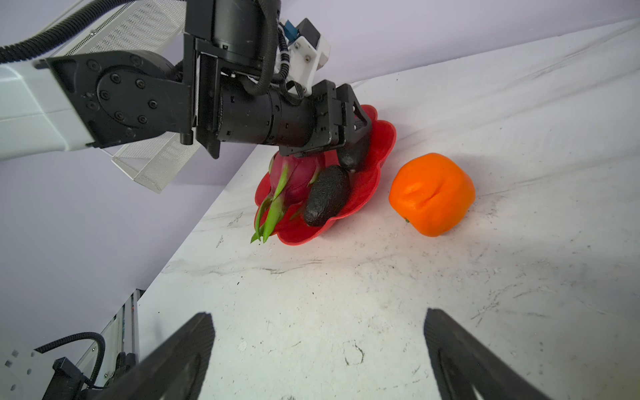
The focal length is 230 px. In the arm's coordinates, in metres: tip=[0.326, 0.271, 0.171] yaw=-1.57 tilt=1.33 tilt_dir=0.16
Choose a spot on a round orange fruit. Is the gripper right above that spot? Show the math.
Round orange fruit: at (431, 194)
Where the gripper would land: (417, 380)
Offset right in the picture ≈ 0.068 m
Offset up in the picture ≈ 0.111 m
Picture right, in the arm's axes = (cos(yaw), sin(yaw)) = (cos(-1.57), sin(-1.57)) = (0.001, -1.000)
Picture up, in the arm's axes = (-sin(yaw), cos(yaw)) = (1.000, 0.001)
Move = offset right × picture right + offset up × picture up = 0.068 × (0.001, -1.000) + 0.111 × (1.000, 0.001) = (0.111, -0.068) m
New position = tip + move = (0.326, 0.271) + (0.111, -0.068) = (0.437, 0.203) m
Distance to move = √(0.111² + (-0.068)²) = 0.130 m
Lined up (within 0.02 m)? 0.130 ≥ 0.02, so no
